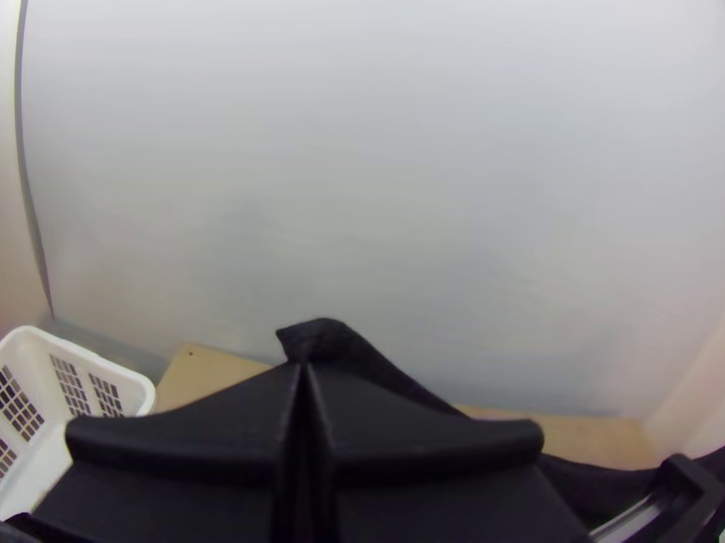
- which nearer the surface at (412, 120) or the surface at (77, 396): the surface at (412, 120)
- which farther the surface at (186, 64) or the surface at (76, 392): the surface at (76, 392)
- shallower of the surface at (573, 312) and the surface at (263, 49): the surface at (263, 49)
